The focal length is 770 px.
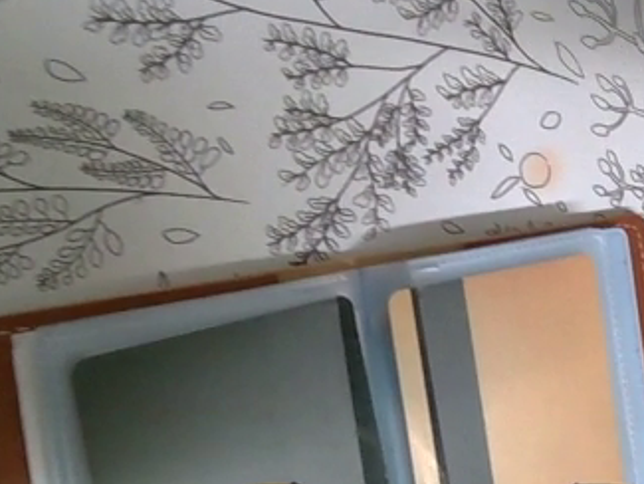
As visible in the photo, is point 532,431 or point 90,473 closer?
point 90,473

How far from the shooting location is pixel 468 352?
0.533ft

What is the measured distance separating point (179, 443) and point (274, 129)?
0.213ft

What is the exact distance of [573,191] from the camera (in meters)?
0.190

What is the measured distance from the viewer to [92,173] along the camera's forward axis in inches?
5.96

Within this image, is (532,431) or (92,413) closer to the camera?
(92,413)

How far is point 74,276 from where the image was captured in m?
0.149

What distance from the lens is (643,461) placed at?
0.183m

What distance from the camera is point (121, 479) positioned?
5.48 inches

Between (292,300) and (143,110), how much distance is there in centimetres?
4.7

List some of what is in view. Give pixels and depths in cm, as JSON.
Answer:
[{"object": "pocketed credit cards", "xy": [211, 395], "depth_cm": 14.5}]

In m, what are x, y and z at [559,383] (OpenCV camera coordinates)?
(0.054, 0.032, 0.171)

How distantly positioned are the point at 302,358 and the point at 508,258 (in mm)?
51

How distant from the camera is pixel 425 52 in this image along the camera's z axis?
0.177 meters

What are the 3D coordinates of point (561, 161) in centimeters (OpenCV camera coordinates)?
(6.0, -2.0, 18.9)

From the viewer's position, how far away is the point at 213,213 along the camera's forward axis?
159 millimetres

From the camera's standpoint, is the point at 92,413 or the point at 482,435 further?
the point at 482,435

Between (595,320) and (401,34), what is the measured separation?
80 mm
